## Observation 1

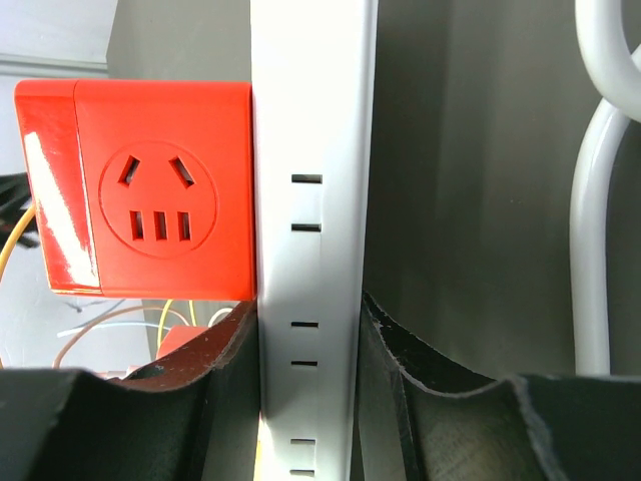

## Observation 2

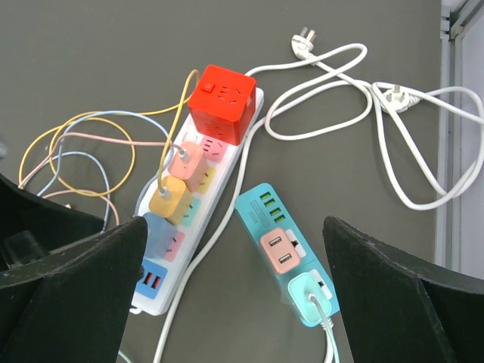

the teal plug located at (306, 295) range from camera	26.9 cm
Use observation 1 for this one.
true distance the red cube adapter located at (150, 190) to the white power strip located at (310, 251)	4.5 cm
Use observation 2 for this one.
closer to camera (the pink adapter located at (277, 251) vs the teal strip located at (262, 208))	the pink adapter
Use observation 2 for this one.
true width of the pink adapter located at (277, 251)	2.6 cm
